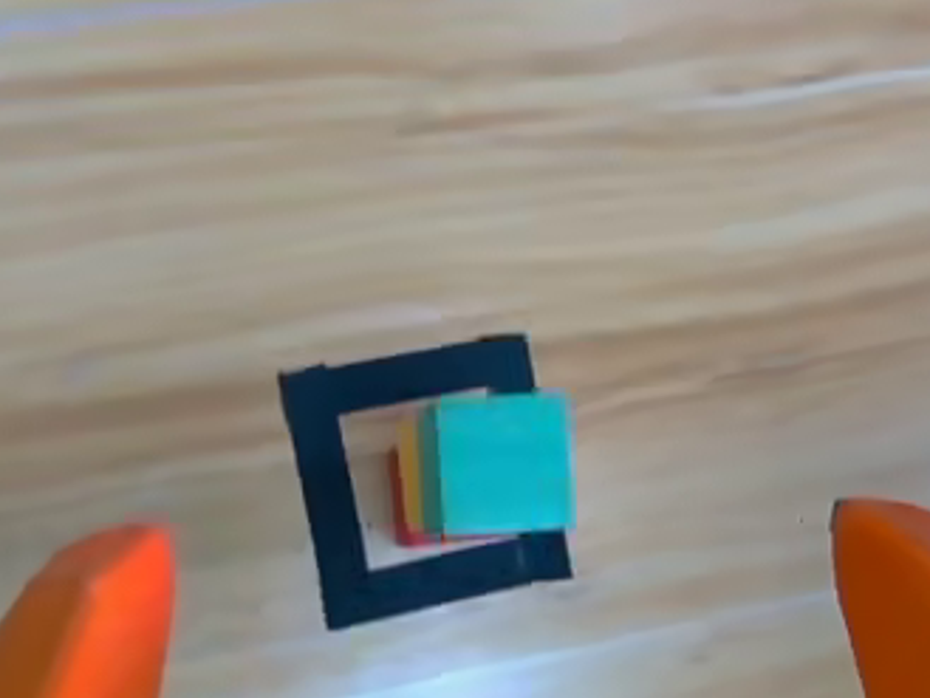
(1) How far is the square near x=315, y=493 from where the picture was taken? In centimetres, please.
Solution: Approx. 43.9 centimetres.
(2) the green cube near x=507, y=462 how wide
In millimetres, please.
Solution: Approx. 47 millimetres.
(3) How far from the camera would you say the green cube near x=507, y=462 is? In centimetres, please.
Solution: Approx. 35.7 centimetres.
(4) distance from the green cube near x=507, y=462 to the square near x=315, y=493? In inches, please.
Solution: Approx. 4.3 inches.
